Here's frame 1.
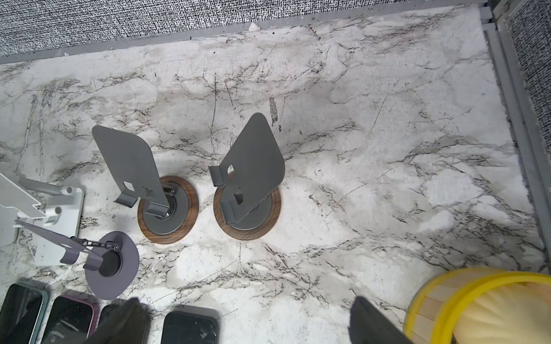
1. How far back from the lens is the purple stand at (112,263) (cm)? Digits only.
31.1
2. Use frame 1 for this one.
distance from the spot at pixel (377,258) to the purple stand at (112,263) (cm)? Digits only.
35.2
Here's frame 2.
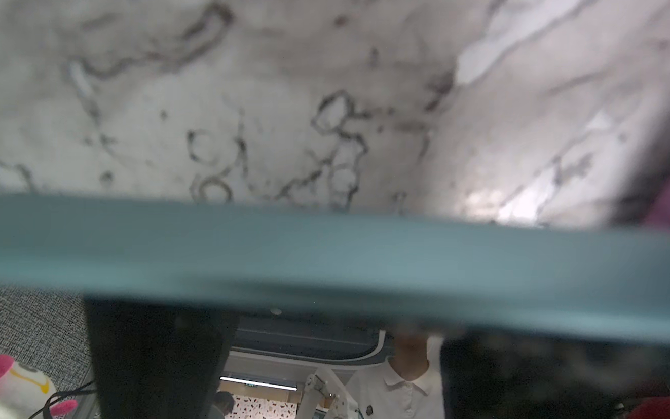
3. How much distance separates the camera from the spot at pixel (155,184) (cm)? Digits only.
4.8
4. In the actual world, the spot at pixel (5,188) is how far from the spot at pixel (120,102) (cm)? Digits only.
2.4
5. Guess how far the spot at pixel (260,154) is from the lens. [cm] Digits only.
4.8
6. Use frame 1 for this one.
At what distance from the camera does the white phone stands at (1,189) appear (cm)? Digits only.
25.4
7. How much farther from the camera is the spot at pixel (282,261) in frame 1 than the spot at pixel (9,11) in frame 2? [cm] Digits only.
26.7
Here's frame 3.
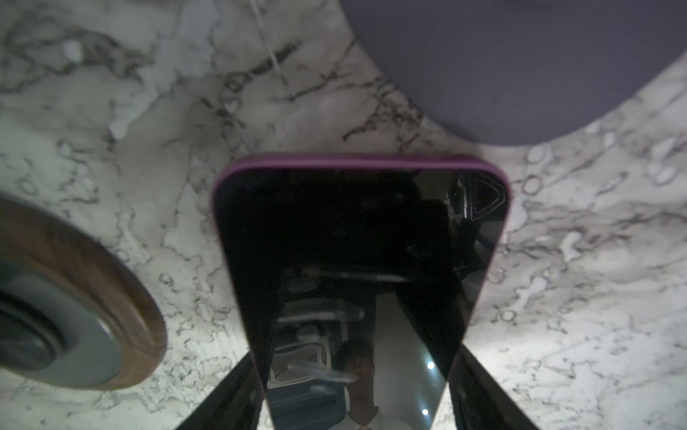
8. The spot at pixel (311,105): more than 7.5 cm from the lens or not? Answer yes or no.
No
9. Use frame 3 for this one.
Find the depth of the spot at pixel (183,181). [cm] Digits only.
6.7
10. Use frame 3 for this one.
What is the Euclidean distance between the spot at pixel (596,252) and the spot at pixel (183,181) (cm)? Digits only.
12.0
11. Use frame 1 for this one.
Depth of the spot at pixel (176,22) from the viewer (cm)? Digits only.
44.6
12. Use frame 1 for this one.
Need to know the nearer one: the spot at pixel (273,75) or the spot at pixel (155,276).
spot at pixel (155,276)
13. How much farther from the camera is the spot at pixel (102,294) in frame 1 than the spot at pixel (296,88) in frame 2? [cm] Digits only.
25.9
